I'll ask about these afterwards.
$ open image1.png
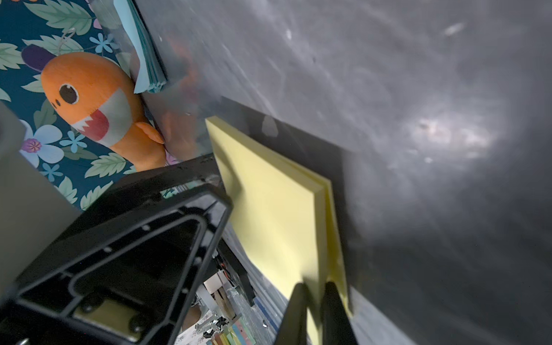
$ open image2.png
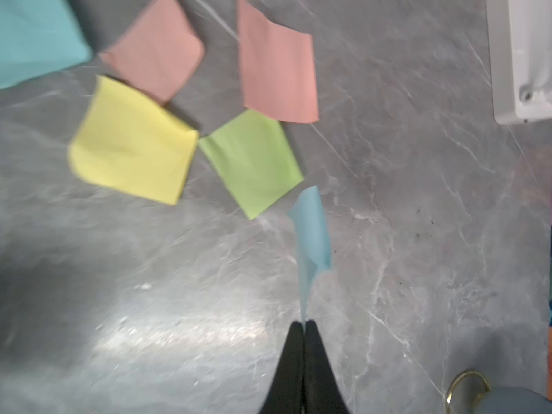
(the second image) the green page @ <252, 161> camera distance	8.0 inches
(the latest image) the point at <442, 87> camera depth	9.1 inches
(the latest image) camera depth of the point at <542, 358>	10.5 inches
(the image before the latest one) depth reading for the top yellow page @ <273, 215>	4.3 inches
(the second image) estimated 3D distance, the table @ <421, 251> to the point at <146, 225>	10.3 inches
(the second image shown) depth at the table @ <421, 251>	9.2 inches
